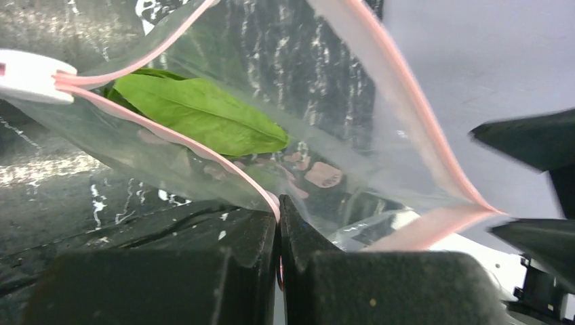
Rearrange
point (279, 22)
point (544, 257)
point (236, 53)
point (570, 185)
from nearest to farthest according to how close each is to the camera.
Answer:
point (544, 257), point (570, 185), point (236, 53), point (279, 22)

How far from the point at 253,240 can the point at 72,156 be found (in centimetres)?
24.0

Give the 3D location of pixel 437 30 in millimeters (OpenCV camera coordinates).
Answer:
(333, -291, 624)

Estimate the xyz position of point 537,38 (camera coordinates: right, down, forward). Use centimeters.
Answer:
(46.2, -23.1, 52.5)

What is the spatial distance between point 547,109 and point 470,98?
0.411ft

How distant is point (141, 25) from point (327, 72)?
0.327 m

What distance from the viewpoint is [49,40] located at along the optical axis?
0.224 metres

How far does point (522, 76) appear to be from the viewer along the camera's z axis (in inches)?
21.54

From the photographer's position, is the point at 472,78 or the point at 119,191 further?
the point at 472,78

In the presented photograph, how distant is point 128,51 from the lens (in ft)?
0.880

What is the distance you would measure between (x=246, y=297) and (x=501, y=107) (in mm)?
703

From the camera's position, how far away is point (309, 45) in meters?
0.469

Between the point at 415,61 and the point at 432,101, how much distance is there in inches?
3.83

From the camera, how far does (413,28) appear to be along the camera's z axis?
0.654 meters

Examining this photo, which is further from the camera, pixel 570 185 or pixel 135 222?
pixel 135 222

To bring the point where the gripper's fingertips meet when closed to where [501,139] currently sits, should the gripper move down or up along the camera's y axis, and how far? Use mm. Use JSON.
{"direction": "up", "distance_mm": 34}

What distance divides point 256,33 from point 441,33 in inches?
17.86

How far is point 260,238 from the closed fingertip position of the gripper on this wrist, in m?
0.063

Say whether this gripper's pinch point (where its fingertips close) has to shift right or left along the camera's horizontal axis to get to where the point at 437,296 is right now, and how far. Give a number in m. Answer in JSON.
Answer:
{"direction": "right", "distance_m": 0.019}

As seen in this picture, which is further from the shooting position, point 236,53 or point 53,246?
point 236,53

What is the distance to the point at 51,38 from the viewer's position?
0.225 m

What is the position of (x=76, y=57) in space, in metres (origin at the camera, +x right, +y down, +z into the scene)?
(-0.170, -0.089, 0.239)

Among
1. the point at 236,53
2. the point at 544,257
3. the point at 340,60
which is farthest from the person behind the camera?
the point at 340,60

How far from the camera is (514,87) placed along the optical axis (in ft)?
1.830

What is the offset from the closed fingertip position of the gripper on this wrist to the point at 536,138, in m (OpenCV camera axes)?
(0.156, -0.034, 0.025)

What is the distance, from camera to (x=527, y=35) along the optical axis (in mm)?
533

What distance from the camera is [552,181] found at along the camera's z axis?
200mm
